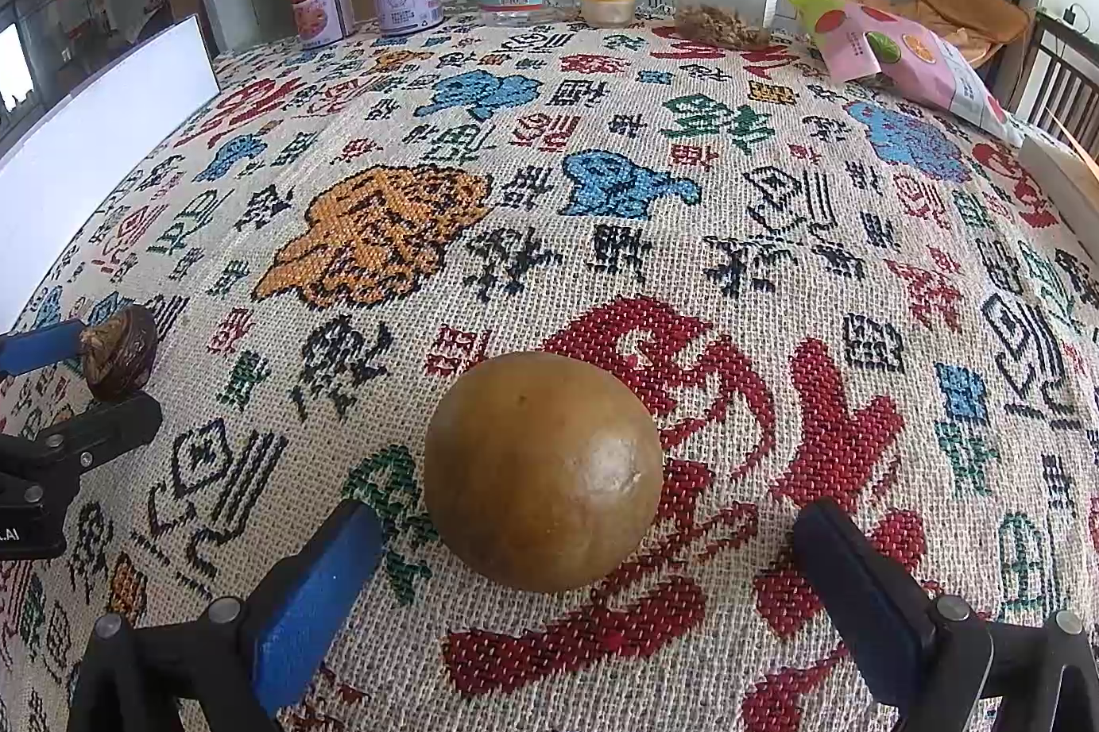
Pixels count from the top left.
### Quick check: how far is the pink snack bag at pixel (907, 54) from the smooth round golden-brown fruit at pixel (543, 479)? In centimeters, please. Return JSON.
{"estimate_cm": 38.6}

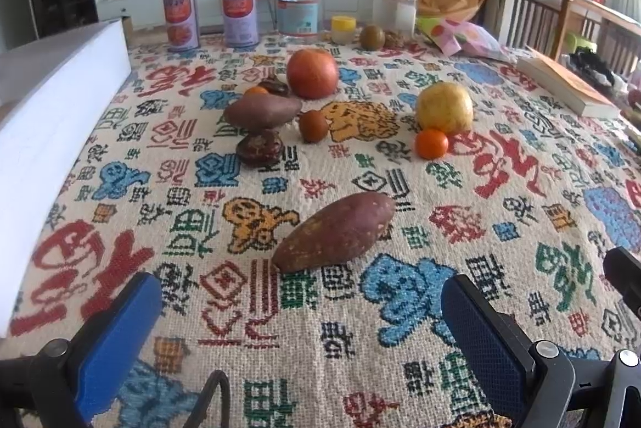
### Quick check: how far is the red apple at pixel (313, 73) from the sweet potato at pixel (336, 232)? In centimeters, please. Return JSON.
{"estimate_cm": 24.1}

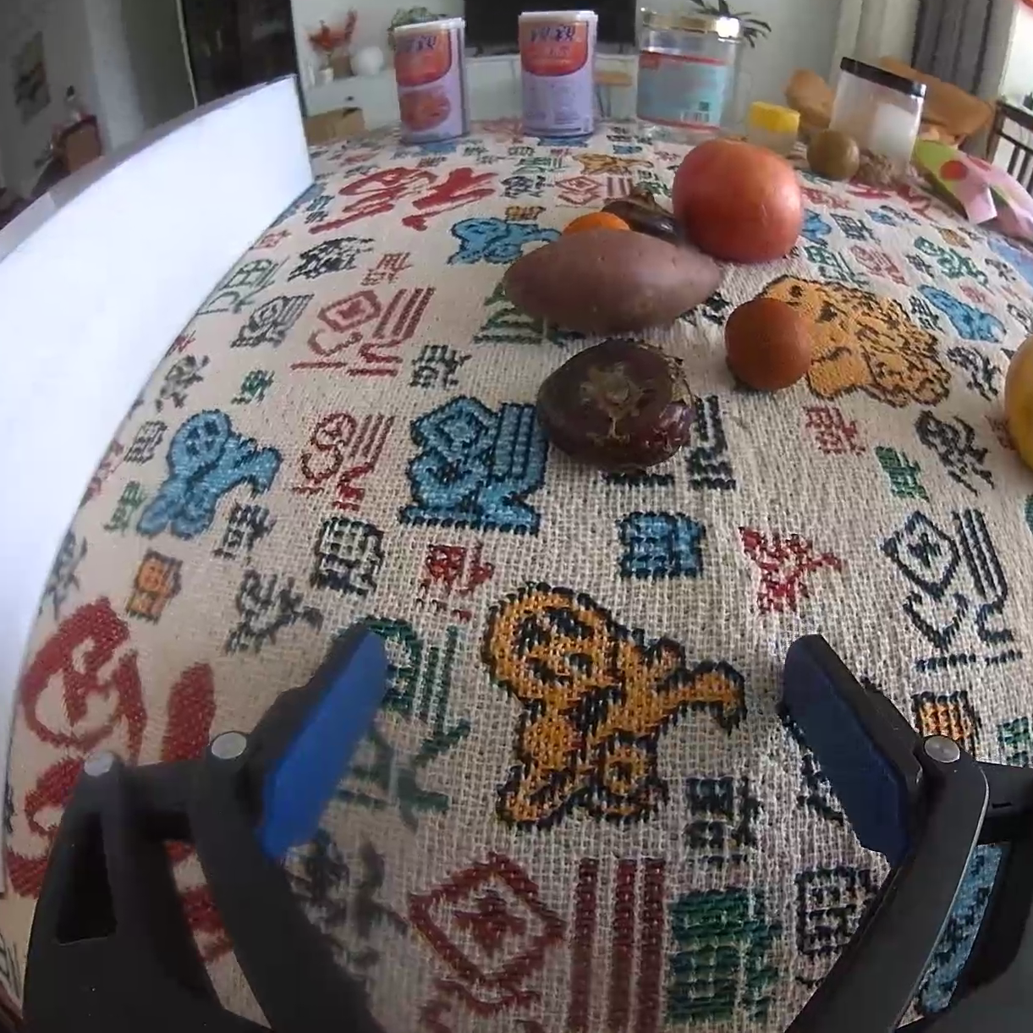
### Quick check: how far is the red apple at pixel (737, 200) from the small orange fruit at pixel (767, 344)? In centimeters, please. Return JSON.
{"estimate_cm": 9.7}

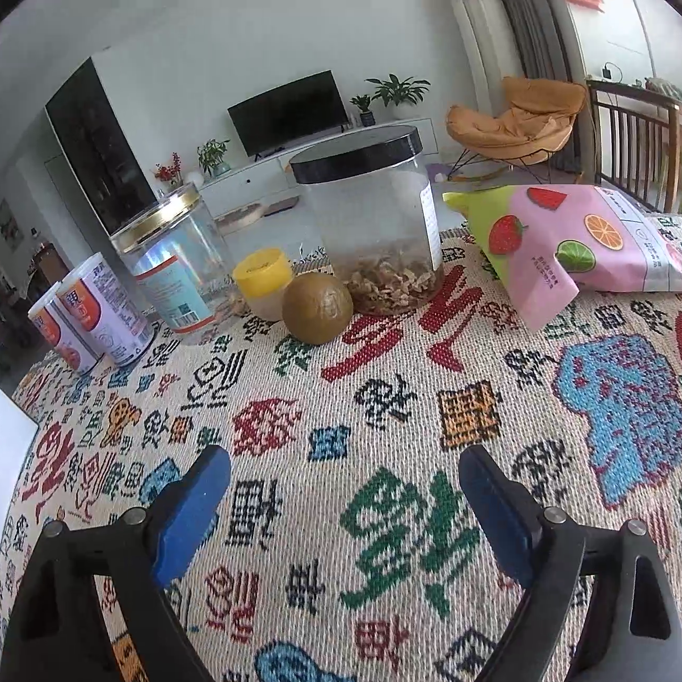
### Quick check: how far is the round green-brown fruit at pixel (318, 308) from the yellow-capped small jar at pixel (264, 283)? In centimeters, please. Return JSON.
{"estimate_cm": 6.3}

